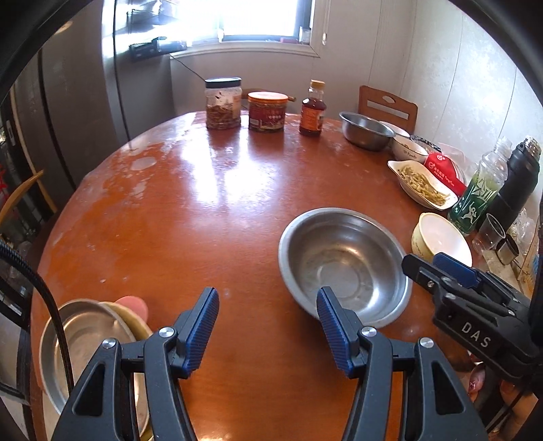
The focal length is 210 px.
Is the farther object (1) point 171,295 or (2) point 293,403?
(1) point 171,295

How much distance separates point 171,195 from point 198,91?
1180 mm

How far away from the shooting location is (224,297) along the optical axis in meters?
0.205

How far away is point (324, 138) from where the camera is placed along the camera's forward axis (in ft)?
1.620

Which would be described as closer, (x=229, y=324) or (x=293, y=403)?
(x=293, y=403)

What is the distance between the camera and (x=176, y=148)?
411 millimetres

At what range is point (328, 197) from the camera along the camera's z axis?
1.066ft

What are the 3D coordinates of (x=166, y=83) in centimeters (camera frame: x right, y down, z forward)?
(-62.0, -93.0, 88.9)

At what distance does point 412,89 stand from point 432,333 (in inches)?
57.97

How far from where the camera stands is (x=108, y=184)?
0.320 meters

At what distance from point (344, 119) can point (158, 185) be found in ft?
1.506

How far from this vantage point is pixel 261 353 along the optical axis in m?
0.171

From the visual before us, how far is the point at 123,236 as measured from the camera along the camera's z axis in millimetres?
242

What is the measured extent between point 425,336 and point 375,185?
0.293m

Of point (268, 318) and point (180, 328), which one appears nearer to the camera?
point (180, 328)

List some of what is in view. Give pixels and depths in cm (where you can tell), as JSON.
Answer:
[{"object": "empty steel bowl", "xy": [343, 268], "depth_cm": 23.7}, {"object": "sauce bottle", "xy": [312, 110], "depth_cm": 43.5}, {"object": "shallow steel dish", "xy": [78, 339]}, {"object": "round wooden table", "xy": [204, 210], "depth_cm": 28.4}, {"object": "pale yellow bowl", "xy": [441, 237], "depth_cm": 24.9}]

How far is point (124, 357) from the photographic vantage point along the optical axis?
0.060m

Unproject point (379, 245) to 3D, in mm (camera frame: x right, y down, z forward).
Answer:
(133, 10, 226)
